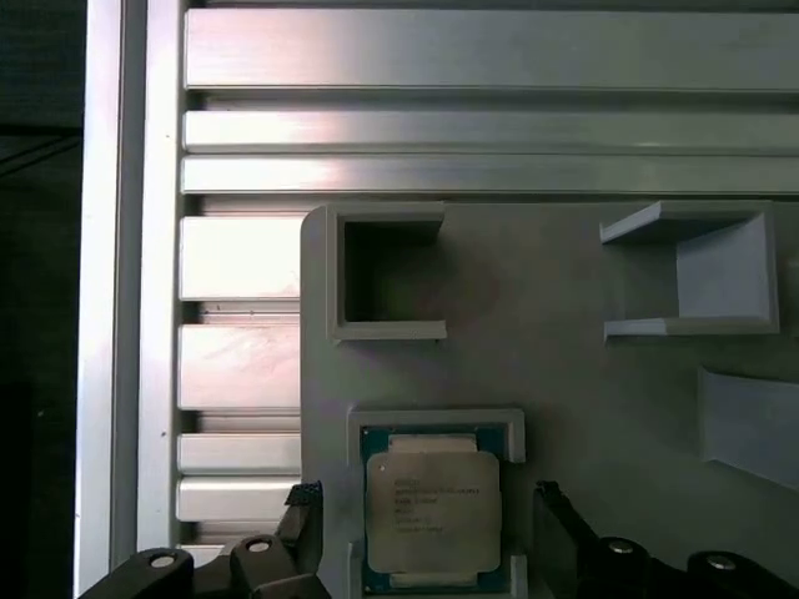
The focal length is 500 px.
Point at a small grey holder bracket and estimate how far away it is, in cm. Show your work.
Position in the image: (700, 256)
Edge pixels: (628, 270), (774, 265)
Apparent size = √((774 - 628)² + (270 - 265)²) = 146 px
Physical size ≈ 4.6 cm
Distance from the camera = focal length × physical size / apparent size = 500 × 4.6 / 146 = 15.8 cm
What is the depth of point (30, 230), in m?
1.04
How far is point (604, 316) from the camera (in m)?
0.18
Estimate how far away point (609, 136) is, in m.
0.19
